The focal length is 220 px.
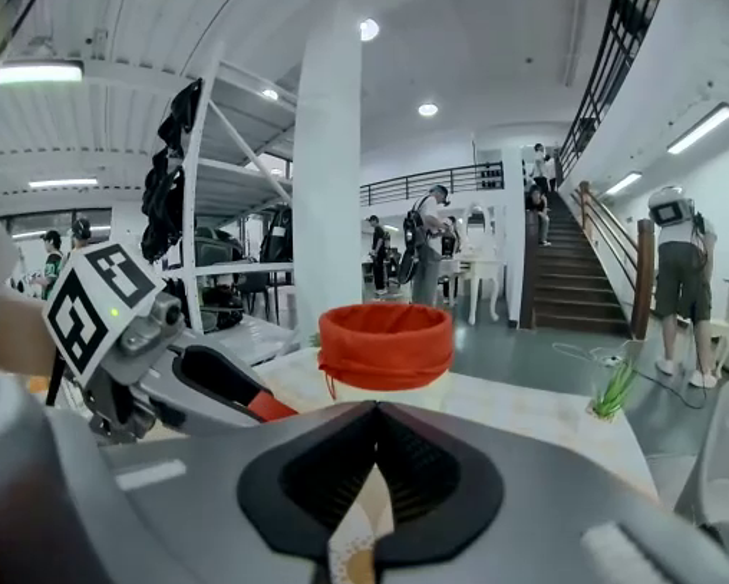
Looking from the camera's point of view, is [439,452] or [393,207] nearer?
[439,452]

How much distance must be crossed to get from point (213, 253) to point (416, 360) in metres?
1.382

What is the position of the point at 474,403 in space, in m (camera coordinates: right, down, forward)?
(0.204, 0.211, 0.348)

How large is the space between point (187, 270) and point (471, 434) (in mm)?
898

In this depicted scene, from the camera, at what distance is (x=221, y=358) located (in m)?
0.189

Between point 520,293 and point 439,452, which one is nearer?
point 439,452

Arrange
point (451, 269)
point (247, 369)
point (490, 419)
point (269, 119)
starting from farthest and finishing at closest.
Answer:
point (451, 269) → point (269, 119) → point (490, 419) → point (247, 369)

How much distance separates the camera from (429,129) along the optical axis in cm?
529.1

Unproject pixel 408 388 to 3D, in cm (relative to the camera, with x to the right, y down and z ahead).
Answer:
(4.6, 10.4, 21.7)

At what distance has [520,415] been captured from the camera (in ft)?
0.964

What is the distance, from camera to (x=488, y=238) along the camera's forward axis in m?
2.474

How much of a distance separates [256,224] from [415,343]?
256.03 inches

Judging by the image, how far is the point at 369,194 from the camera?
643.3 cm

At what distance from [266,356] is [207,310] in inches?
22.79

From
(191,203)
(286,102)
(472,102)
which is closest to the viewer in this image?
(191,203)

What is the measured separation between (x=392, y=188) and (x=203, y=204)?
5.929 m

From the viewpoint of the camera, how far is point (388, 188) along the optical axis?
244.81 inches

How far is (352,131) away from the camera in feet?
3.037

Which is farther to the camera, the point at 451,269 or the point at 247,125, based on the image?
the point at 451,269

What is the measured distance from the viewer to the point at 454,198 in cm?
529.2

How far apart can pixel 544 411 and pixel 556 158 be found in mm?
7136

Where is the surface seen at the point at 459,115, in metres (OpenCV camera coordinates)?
(2.535, -4.883, 4.637)

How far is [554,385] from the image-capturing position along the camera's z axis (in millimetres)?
1039
